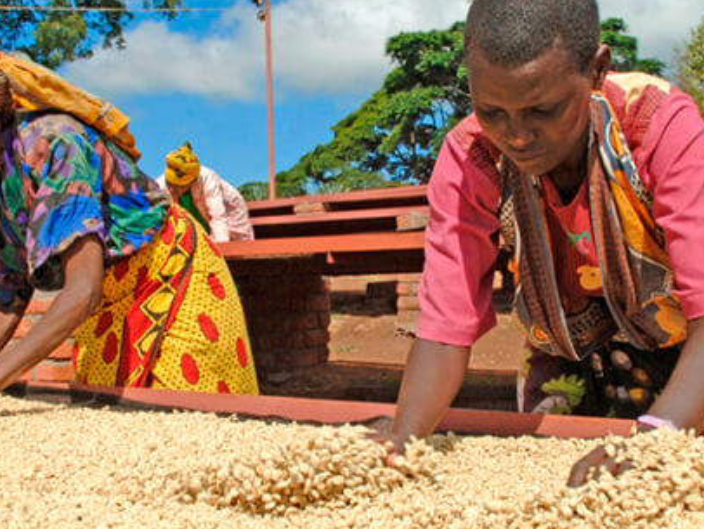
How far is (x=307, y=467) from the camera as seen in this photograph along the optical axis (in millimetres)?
1411

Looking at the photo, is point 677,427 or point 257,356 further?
point 257,356

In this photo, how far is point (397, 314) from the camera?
844 cm

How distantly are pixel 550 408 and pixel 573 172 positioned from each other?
2.17ft

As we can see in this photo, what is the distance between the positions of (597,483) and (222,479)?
0.61 meters

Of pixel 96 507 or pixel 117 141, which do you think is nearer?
pixel 96 507

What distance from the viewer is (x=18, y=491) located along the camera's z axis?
5.01 feet

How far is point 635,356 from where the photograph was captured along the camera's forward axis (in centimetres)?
193

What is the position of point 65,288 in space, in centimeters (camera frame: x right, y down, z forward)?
(-70, 6, 211)

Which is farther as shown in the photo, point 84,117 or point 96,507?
point 84,117

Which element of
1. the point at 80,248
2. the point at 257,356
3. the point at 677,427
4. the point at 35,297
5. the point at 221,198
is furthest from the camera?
the point at 257,356

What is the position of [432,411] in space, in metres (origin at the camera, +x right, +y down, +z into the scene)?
(0.15, 0.27, 1.59)

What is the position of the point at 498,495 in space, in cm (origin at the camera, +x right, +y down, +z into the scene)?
(23, 37, 139)

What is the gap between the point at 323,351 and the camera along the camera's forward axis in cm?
611

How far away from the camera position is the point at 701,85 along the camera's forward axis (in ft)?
65.6

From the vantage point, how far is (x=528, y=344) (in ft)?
6.92

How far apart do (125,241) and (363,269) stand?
2.47 metres

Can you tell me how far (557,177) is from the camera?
5.47 ft

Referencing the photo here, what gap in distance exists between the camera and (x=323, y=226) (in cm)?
541

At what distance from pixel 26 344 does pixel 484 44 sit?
1.30 meters

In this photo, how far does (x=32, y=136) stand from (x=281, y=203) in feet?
14.3

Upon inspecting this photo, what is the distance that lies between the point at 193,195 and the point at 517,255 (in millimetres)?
3164

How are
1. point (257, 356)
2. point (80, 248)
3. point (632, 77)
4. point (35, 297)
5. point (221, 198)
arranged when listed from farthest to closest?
point (257, 356) → point (221, 198) → point (35, 297) → point (80, 248) → point (632, 77)
